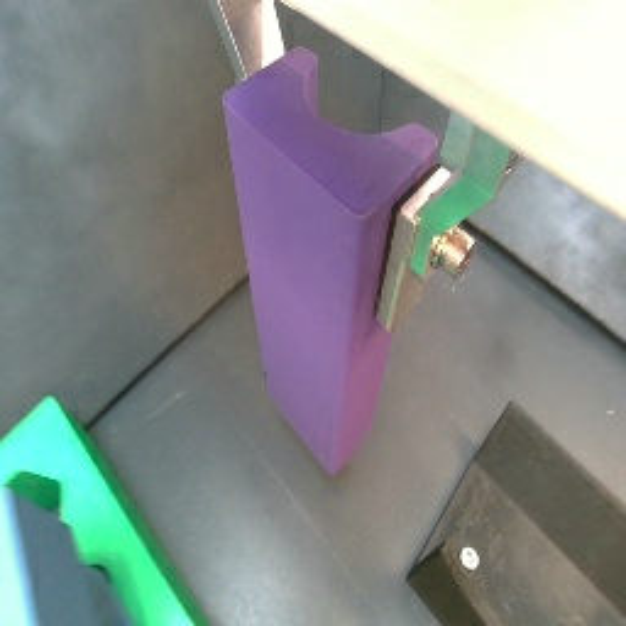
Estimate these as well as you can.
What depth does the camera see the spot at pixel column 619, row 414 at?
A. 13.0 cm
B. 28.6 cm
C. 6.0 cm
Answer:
B.
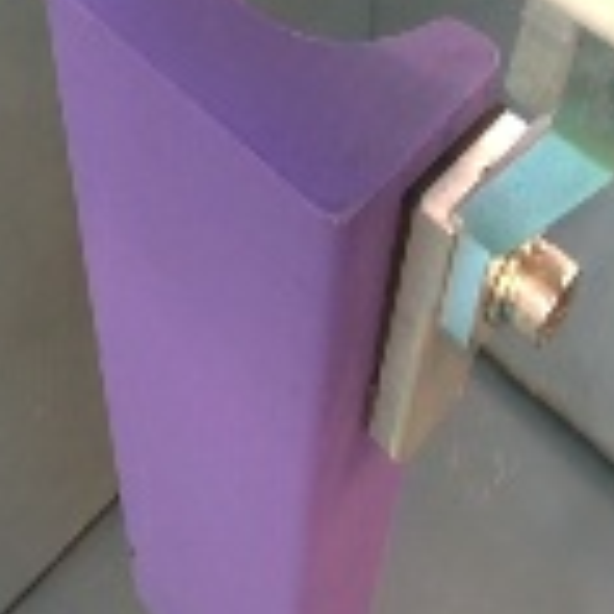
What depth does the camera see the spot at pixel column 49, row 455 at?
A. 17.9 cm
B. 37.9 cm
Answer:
B.
